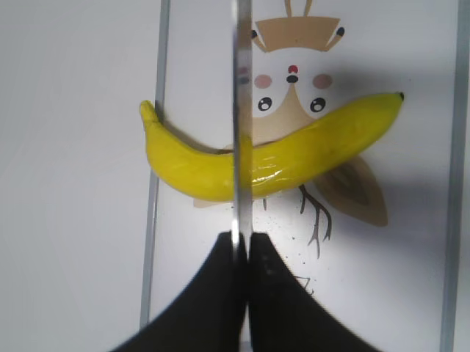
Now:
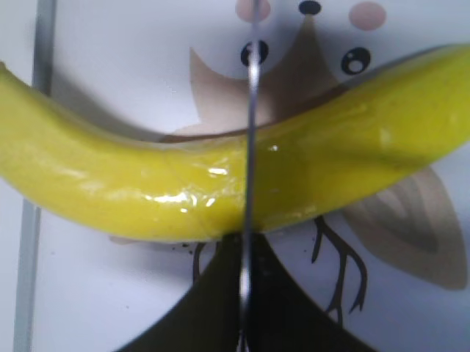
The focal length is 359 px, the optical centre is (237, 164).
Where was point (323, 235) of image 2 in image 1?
[306, 198]
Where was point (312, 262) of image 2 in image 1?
[301, 213]
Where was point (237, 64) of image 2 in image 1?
[256, 110]
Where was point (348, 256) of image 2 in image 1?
[320, 209]
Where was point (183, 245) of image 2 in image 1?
[232, 207]
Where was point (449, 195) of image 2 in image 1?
[373, 173]
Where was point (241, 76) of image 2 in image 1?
[258, 116]
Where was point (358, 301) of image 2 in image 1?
[327, 234]
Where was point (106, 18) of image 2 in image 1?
[190, 92]
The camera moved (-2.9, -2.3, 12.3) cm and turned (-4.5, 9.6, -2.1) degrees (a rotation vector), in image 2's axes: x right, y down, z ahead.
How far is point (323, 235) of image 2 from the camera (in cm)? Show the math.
Same point in image 1: (306, 198)
Lens distortion: small
Corrected for the turn = (306, 198) rotated by (4.5, -9.6, 2.1) degrees = (244, 171)
Shift in x = 244 - 323 = -79 px
Pixels from centre = 244 - 237 = 7 px
Depth = (focal length · move right - pixels from centre · move ahead) / shift = (359 · (-2.9) - 7 · 12.3) / (-79) = (-1041.1 - 86.1) / (-79) = -1127.2 / (-79) = 14.3 cm
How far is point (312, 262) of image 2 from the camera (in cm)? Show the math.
Same point in image 1: (301, 213)
Lens distortion: small
Corrected for the turn = (301, 213) rotated by (4.5, -9.6, 2.1) degrees = (239, 185)
Shift in y = 185 - 262 = -77 px
Pixels from centre = 185 - 164 = 21 px
Depth = (focal length · move down - pixels from centre · move ahead) / shift = (359 · (-2.3) - 21 · 12.3) / (-77) = (-825.7 - 258.3) / (-77) = -1084 / (-77) = 14.1 cm
